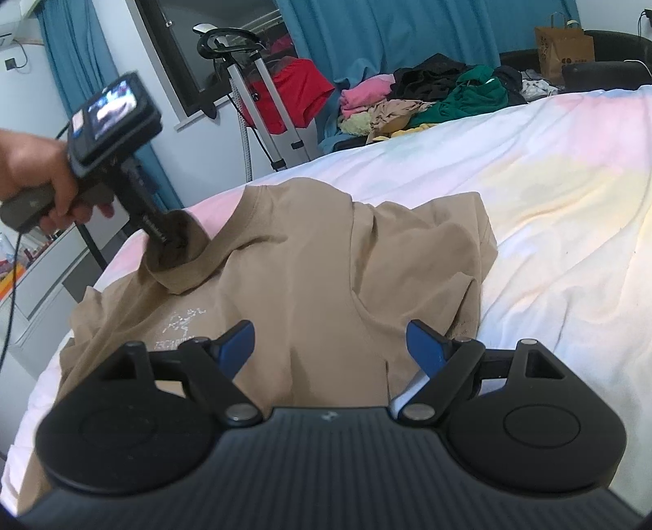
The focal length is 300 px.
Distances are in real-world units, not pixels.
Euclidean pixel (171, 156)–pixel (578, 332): 192.7 centimetres
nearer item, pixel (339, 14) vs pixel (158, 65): Pixel (339, 14)
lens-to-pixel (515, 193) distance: 24.0 centimetres
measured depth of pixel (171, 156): 157.3 centimetres
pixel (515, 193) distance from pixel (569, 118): 23.1 centimetres
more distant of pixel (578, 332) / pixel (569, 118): Pixel (569, 118)
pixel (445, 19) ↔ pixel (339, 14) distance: 50.2 centimetres
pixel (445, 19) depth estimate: 103.3 centimetres
